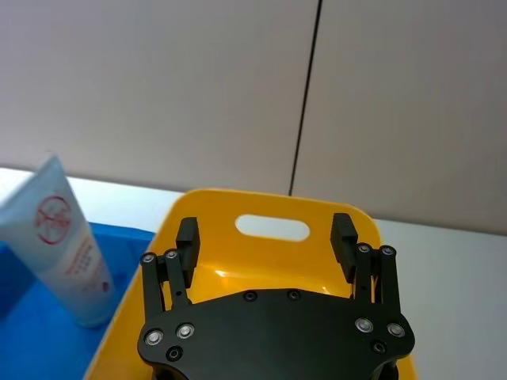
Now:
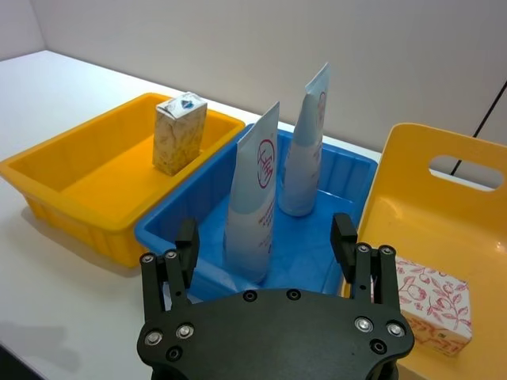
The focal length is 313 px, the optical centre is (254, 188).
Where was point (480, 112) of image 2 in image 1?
[292, 144]
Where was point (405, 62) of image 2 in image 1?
[203, 103]
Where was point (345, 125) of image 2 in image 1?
[169, 174]
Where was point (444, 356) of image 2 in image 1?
out of view
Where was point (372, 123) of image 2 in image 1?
[195, 169]
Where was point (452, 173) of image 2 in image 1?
hidden
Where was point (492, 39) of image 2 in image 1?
[276, 75]
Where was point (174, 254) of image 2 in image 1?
on the gripper
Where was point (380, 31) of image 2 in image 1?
[165, 74]
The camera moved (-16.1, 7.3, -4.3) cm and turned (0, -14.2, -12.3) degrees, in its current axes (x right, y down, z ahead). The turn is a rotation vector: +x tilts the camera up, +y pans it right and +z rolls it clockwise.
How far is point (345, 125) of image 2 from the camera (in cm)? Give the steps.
In image 1: (169, 174)
Lens distortion: small
Corrected for the turn = (169, 174) rotated by (0, 14.2, 12.3) degrees = (253, 165)
Parallax in x = 253 − 345 = -92 px
Pixels from centre = 253 − 254 = -1 px
Depth = (focal length × move right − pixels from centre × move ahead) / parallax = (313 × (-16.1) − (-1) × (-4.3)) / (-92) = (-5039.3 − 4.3) / (-92) = -5043.6 / (-92) = 54.8 cm
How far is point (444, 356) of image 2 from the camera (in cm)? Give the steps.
In image 1: out of view, so can't triangulate
Depth ≈ 28.1 cm
